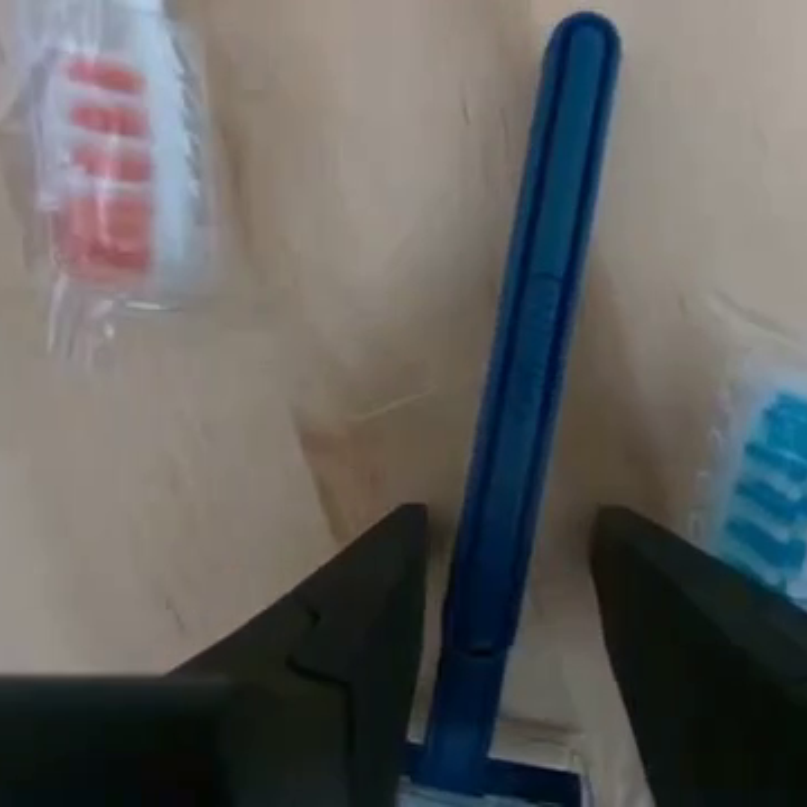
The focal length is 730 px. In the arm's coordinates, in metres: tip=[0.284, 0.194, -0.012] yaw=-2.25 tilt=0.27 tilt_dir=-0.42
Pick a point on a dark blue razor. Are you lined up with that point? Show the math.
Dark blue razor: at (525, 362)
Where the gripper would land: (528, 532)
Gap right in the image ~ -0.001 m
Gap up in the image ~ 0.026 m
Image right, in the arm's axes = (cos(yaw), sin(yaw)) = (cos(-2.25), sin(-2.25)) = (-0.628, -0.778)
Image up, in the arm's axes = (-sin(yaw), cos(yaw)) = (0.778, -0.628)
Move = gap right * image right + gap up * image up = -0.001 * (-0.628, -0.778) + 0.026 * (0.778, -0.628) = (0.021, -0.016) m
Target = tip + move = (0.284, 0.194) + (0.021, -0.016) = (0.305, 0.178) m
Length of the move = sqrt(0.021**2 + (-0.016)**2) = 0.026 m
Lined up (within 0.02 m)? 0.026 >= 0.02, so no
